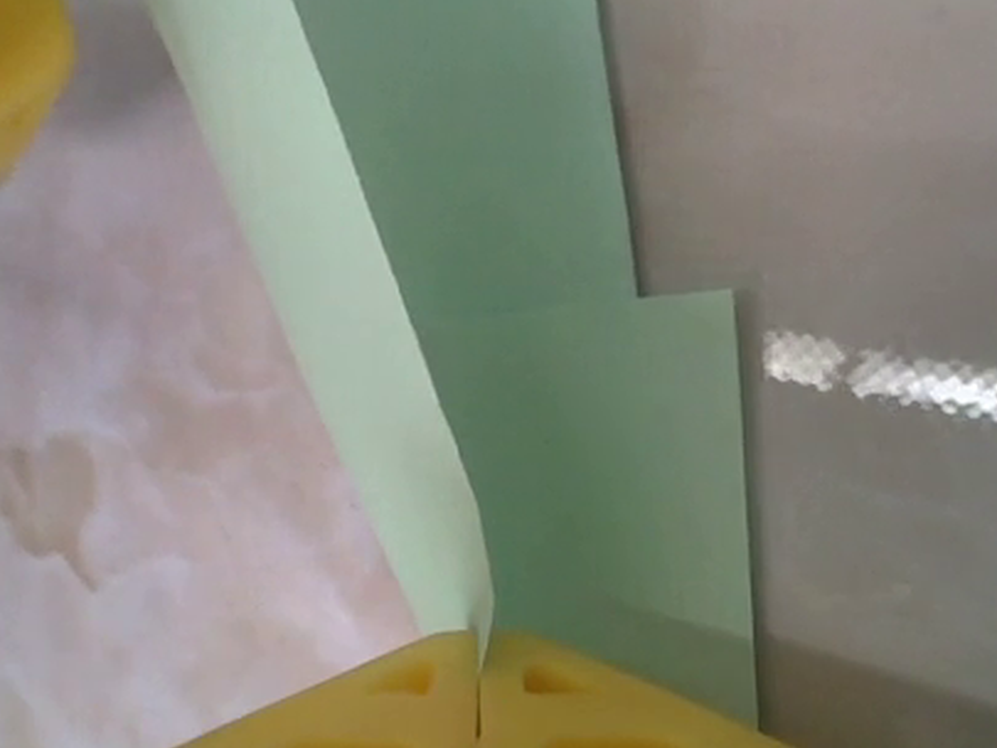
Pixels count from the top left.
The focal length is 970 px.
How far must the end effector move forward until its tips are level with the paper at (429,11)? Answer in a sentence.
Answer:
I'd say 0.050 m.
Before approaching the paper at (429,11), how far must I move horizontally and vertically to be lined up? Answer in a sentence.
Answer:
Move 0.006 m left and 0.055 m up to align with the paper at (429,11).
